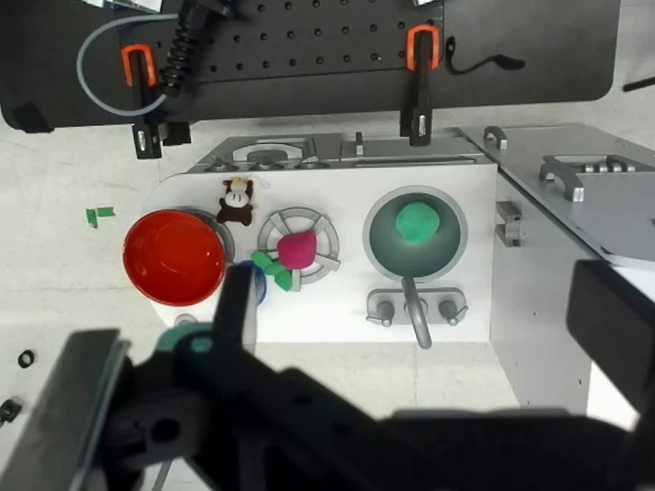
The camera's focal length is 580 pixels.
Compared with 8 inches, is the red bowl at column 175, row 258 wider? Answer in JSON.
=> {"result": false}
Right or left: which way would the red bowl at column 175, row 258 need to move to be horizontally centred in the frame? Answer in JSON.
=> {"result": "right"}
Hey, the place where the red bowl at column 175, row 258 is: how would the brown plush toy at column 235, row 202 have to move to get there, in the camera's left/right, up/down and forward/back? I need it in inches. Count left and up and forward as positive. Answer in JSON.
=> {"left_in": 4.1, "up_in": -3.5, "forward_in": 1.8}
